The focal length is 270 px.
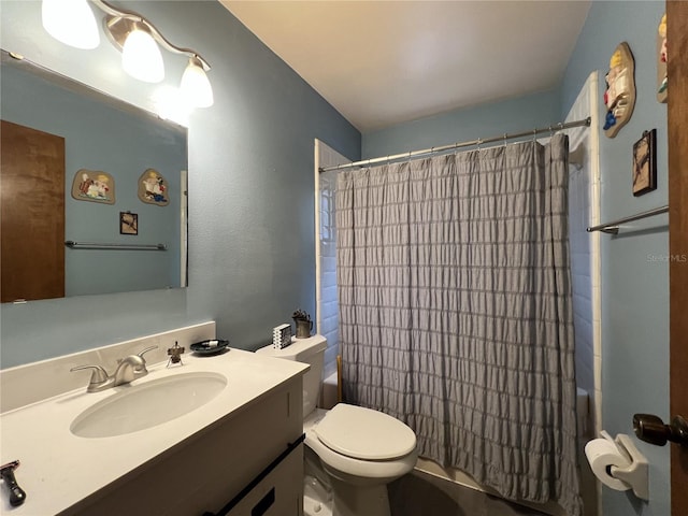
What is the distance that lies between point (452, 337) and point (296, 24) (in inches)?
73.6

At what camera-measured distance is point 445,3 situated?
50.0 inches

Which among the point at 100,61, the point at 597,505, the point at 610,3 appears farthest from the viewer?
the point at 597,505

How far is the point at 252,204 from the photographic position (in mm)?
1437

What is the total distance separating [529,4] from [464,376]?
1.88 meters

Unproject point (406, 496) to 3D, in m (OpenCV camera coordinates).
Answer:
(0.35, 1.32, 1.50)

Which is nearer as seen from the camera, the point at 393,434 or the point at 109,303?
the point at 109,303

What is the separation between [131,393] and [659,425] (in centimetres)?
125

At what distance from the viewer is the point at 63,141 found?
0.81 meters

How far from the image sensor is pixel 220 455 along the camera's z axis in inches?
26.9

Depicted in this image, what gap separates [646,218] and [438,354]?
1.07 meters

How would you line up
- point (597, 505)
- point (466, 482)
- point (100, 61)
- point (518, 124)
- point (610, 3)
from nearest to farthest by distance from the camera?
point (100, 61), point (610, 3), point (597, 505), point (466, 482), point (518, 124)

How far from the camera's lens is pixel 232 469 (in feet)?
2.34

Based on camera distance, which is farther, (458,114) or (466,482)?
(458,114)

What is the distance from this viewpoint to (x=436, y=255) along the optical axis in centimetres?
156

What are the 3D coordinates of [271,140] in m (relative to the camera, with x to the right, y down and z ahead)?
(-0.42, -0.69, 1.58)

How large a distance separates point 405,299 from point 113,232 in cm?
141

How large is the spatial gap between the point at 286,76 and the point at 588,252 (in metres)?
1.99

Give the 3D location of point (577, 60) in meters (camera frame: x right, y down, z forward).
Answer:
(1.28, -1.08, 1.47)

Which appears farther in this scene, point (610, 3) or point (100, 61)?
point (610, 3)

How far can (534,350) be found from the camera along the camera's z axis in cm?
134

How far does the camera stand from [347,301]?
1823 millimetres

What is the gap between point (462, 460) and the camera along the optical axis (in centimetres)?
151
